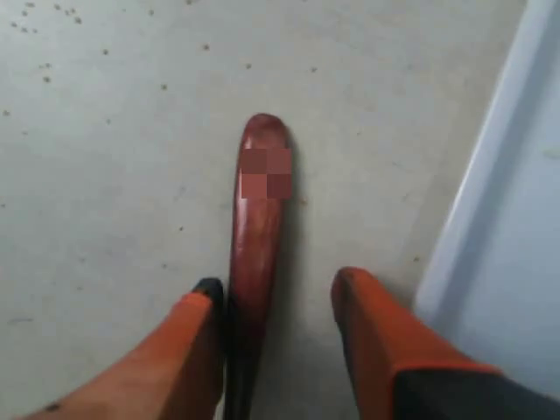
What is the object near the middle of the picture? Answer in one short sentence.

It is a long, thin, reddish-brown object with a rounded end.

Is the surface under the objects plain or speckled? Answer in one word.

Speckled

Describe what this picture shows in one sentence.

Two orange and black gripper fingers are on either side of a slim brown item on a pale surface, with part of a white object at the right.

Need the farther of the table located at 106,131 and pixel 374,339 from the camera.

the table located at 106,131

Looking at this photo, what's the depth of the tray located at 494,197 in millimetres? No need to be exact.

120 mm

What's the as-the-crow-flies distance from the table located at 106,131 to the tray located at 494,197 in millimetres? No need to be exact.

111 mm

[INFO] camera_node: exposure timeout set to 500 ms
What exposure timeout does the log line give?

500 ms

